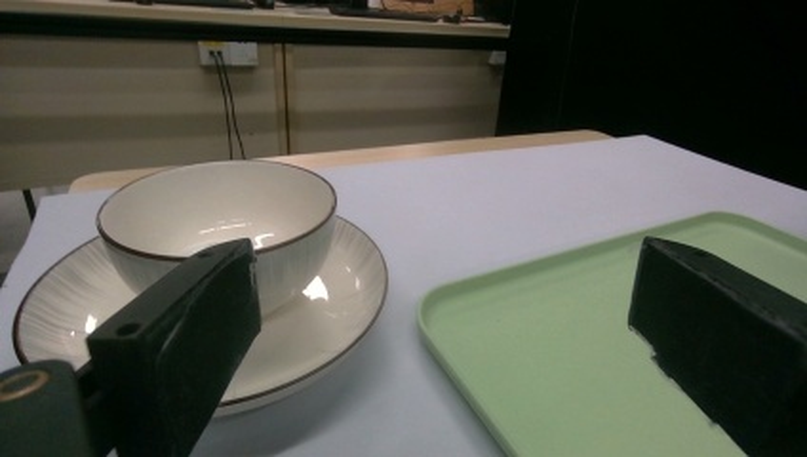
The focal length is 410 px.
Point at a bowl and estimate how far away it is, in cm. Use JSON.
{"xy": [200, 204], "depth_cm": 25.8}
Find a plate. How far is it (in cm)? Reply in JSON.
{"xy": [309, 336], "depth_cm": 22.7}
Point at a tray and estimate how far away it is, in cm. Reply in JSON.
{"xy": [535, 347], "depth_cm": 23.9}
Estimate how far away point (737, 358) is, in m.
0.067
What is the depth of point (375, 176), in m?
0.436
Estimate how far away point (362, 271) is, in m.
0.263
